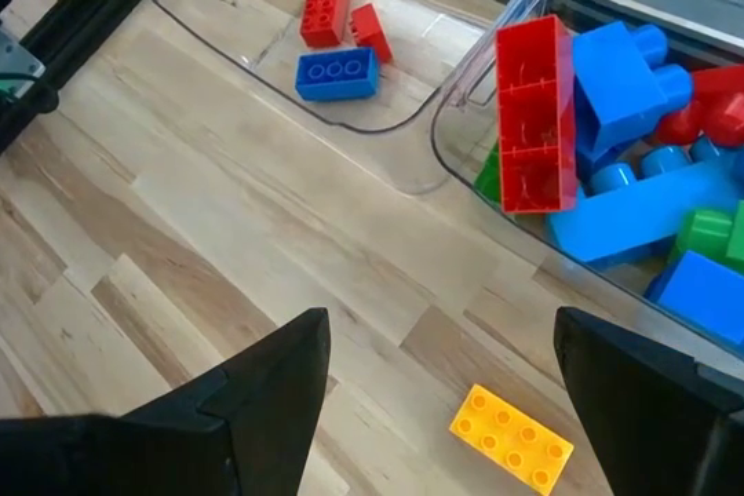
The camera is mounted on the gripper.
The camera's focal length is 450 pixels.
**Question:** If the small blue brick at column 336, row 75 were knocked directly away from the yellow brick at column 521, row 445, would it slide toward the right or left edge of the picture?
[A] right
[B] left
**Answer:** B

**Question:** Gust hitting the longer blue brick at column 631, row 215 on its centre-facing side: would it move right or left in the photo?
[A] right
[B] left
**Answer:** A

**Question:** If my eyes are on the yellow brick at column 521, row 445 and I'm where the camera is, should I glance left or right to spot the small blue brick at column 336, row 75?
[A] left
[B] right
**Answer:** A

